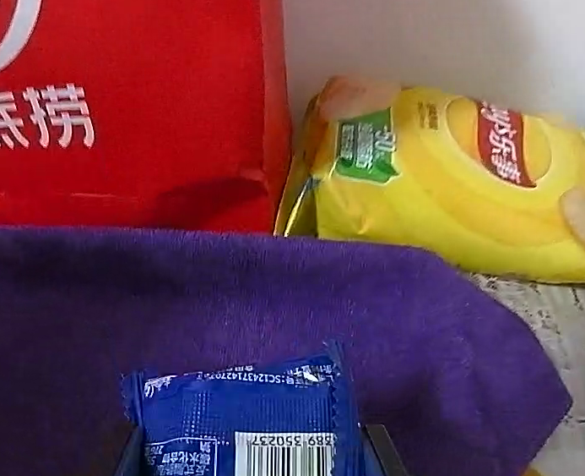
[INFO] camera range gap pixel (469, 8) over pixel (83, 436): 9 centimetres
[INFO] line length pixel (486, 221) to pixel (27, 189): 20 centimetres
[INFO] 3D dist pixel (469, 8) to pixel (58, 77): 22 centimetres
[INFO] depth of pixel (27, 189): 21 centimetres
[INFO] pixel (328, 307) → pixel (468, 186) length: 9 centimetres
